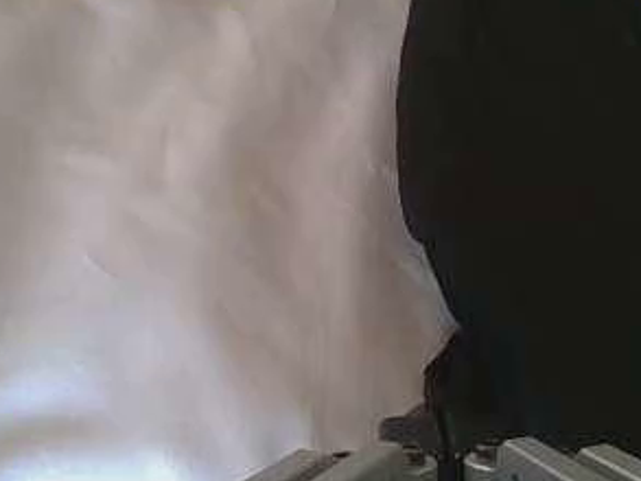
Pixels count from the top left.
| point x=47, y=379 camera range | 19.5 cm |
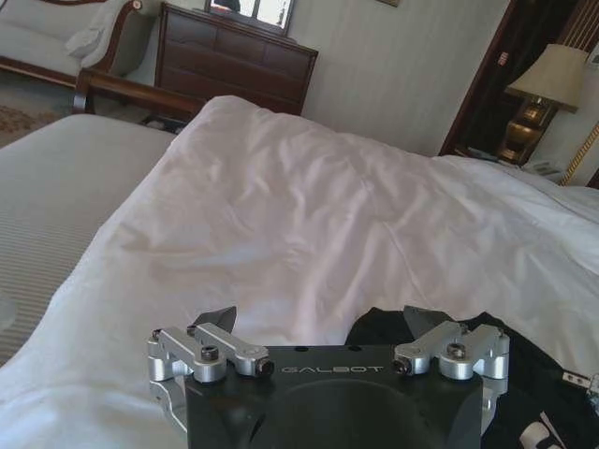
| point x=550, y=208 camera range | 117.7 cm |
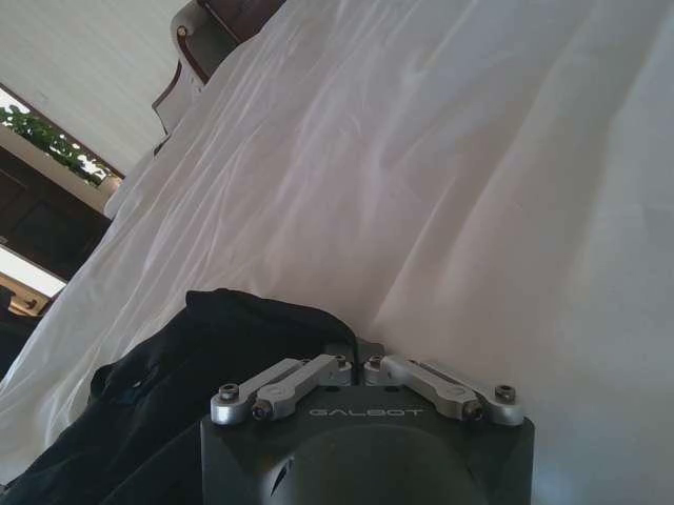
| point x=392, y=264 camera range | 22.5 cm |
